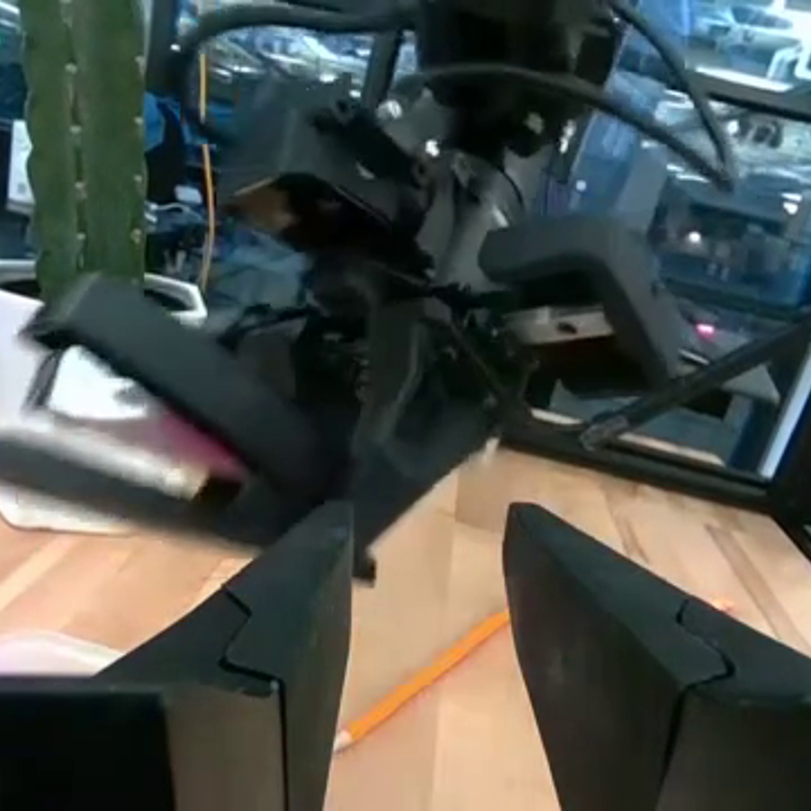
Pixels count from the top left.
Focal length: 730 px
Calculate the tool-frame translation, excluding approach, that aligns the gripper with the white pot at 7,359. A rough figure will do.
21 cm left; 5 cm down

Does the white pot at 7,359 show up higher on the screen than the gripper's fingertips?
yes

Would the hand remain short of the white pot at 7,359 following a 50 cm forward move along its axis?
no

